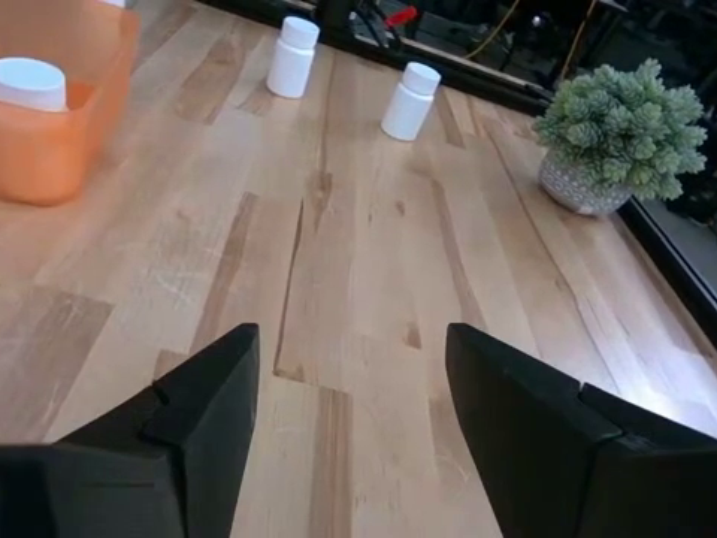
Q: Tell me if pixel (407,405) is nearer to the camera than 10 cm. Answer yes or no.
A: No
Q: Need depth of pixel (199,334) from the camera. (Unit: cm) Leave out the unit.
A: 25.8
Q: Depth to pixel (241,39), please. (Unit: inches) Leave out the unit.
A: 23.7
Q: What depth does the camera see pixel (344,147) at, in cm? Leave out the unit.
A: 47.5
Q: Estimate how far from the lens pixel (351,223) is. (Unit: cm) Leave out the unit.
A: 38.4
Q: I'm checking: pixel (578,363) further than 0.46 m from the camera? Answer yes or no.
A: No
